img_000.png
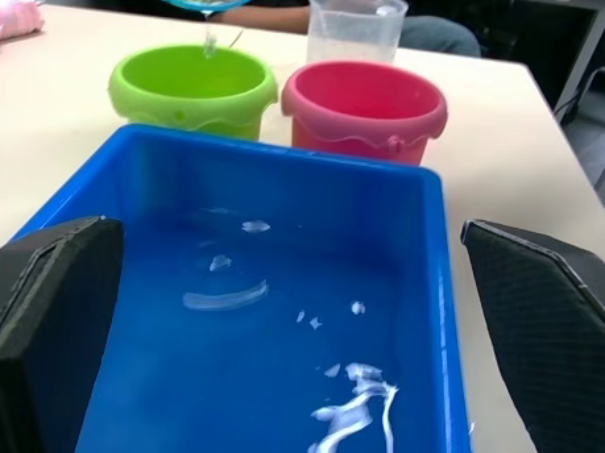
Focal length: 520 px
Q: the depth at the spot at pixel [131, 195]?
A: Approximately 0.336 m
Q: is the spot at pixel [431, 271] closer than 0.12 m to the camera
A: No
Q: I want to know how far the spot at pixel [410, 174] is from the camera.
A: Approximately 0.319 m
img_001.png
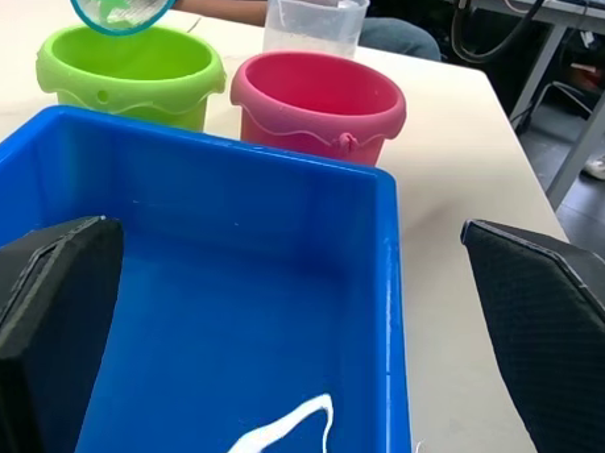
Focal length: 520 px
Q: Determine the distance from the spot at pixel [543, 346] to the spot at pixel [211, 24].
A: Approximately 0.742 m
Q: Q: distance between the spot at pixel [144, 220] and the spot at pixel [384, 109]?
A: Approximately 0.204 m
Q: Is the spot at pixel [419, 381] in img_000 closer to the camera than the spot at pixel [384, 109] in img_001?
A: Yes
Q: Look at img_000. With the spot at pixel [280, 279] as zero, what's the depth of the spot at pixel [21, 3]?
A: Approximately 0.339 m
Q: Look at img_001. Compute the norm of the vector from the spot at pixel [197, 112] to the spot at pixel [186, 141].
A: Approximately 0.060 m
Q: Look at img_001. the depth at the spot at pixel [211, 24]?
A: Approximately 0.731 m
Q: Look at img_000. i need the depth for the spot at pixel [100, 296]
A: Approximately 0.084 m
